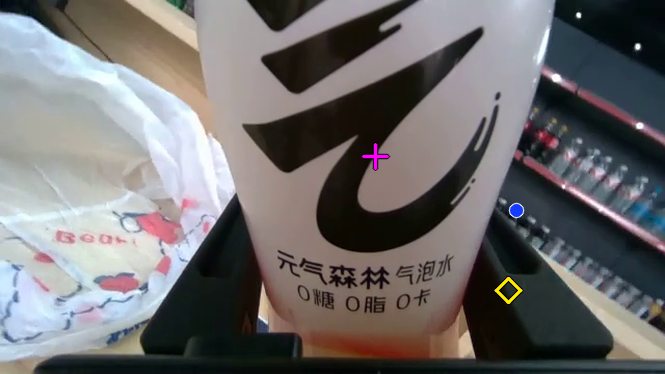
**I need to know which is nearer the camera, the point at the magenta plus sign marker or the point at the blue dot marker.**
point at the magenta plus sign marker

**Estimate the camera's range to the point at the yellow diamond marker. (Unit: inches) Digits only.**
2.9

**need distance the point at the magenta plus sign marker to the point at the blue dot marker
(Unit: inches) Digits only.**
79.6

